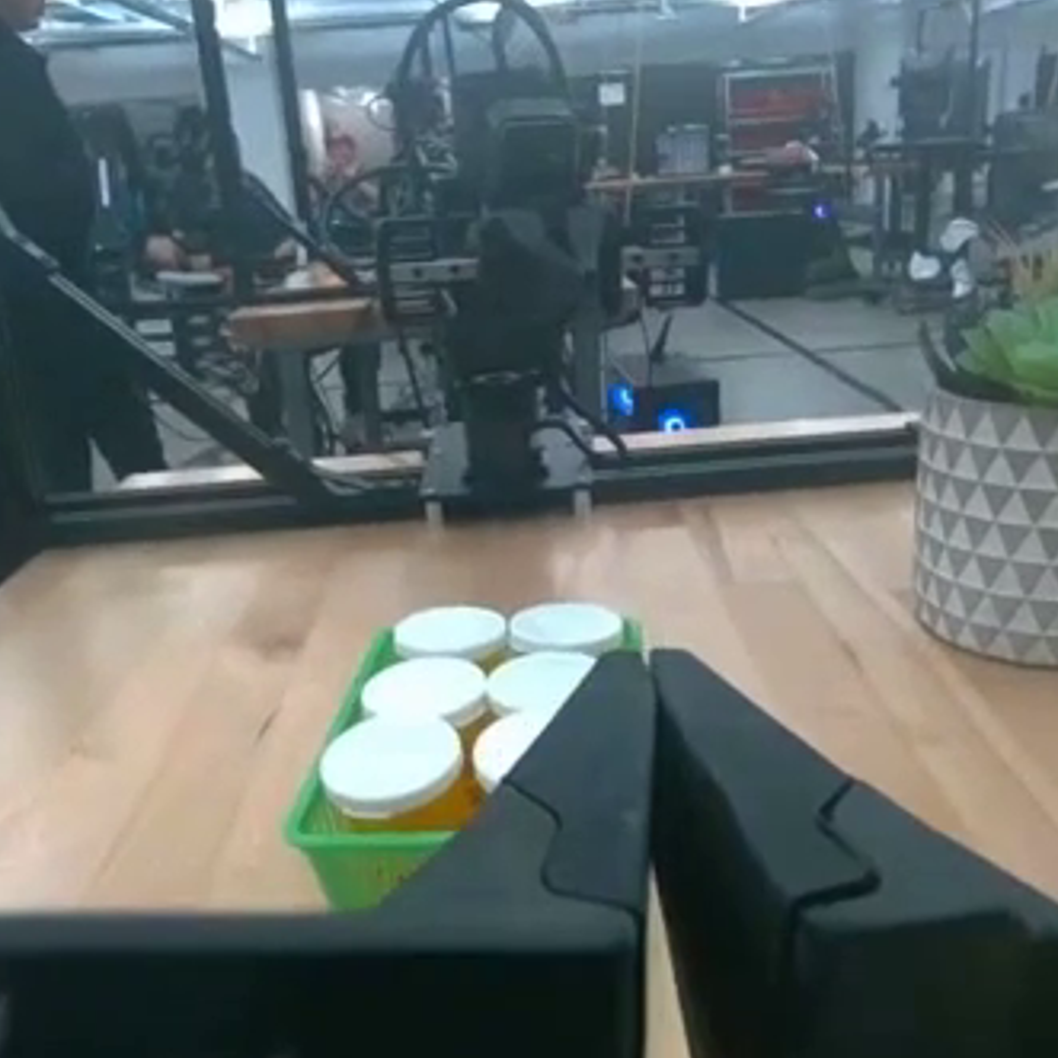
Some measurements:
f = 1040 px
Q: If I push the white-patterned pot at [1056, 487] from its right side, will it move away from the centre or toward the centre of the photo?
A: toward the centre
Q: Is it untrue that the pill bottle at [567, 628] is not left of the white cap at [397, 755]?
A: no
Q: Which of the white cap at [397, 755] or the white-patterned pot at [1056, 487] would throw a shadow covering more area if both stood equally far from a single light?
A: the white-patterned pot
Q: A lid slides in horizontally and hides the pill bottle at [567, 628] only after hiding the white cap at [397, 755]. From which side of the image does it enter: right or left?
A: left
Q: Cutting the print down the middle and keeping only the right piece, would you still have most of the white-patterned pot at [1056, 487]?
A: yes
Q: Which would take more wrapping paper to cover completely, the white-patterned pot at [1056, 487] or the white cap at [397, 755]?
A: the white-patterned pot
